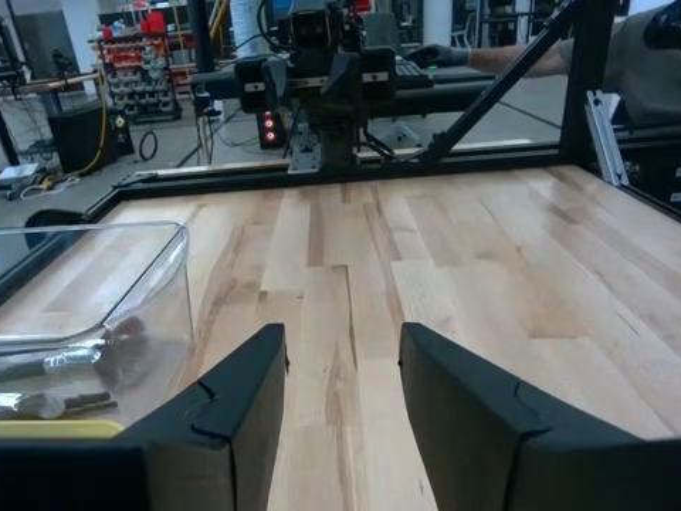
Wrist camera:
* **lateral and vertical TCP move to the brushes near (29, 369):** Left: 23 cm, then down: 15 cm
